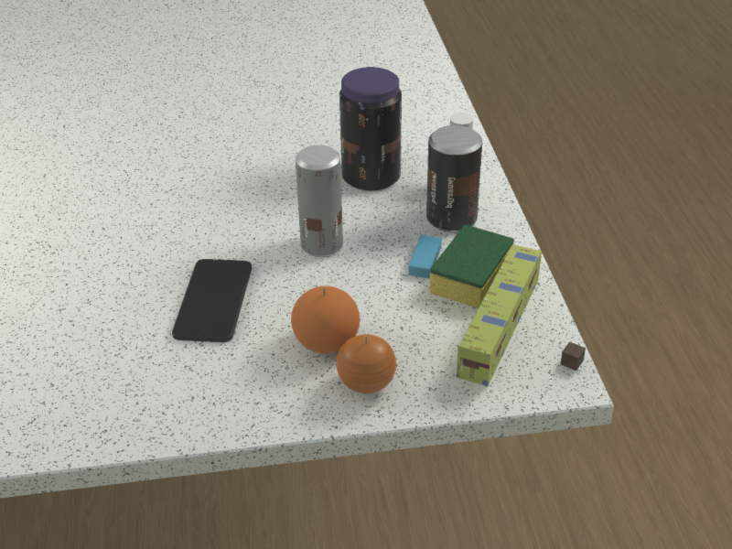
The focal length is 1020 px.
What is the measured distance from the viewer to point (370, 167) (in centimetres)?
134.8

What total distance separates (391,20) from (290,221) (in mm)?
621

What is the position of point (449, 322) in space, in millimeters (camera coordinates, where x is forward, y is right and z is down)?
(1167, 95, 55)

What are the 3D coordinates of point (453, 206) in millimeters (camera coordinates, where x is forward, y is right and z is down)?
(1273, 109, -85)

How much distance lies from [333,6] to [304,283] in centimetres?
79.2

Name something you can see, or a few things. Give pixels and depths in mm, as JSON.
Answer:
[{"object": "can", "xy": [453, 177], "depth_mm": 1247}, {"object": "box", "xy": [498, 316], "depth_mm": 1104}, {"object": "cube", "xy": [573, 356], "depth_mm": 1093}]

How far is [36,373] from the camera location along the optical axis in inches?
43.66

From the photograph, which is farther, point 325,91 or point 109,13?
point 109,13

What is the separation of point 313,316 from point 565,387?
27.7 centimetres

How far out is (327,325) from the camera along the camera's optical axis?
3.554ft

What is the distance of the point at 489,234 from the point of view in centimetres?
123.6

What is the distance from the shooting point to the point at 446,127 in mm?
1268

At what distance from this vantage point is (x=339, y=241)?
4.139ft

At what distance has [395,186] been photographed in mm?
1387

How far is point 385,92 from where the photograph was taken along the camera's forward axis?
4.230 feet

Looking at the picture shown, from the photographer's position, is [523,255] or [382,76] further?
[382,76]

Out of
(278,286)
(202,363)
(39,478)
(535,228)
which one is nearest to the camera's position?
(39,478)

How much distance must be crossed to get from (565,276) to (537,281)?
1.227 meters
